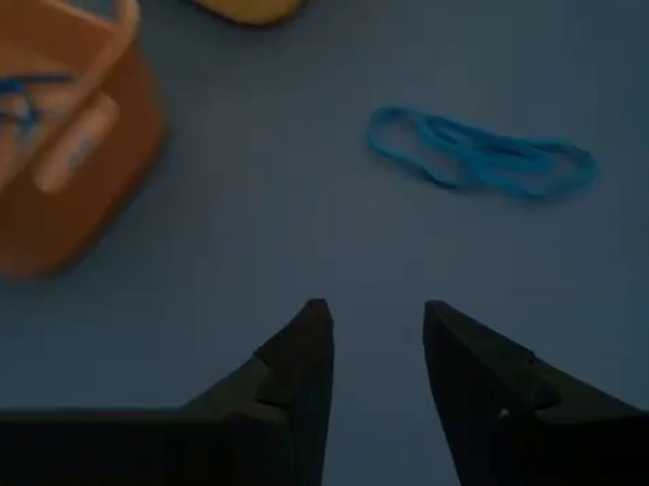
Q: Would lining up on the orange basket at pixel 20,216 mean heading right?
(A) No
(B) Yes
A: (A) No
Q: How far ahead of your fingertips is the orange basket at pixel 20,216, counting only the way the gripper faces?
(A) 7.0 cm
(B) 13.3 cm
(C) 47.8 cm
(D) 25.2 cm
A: (A) 7.0 cm
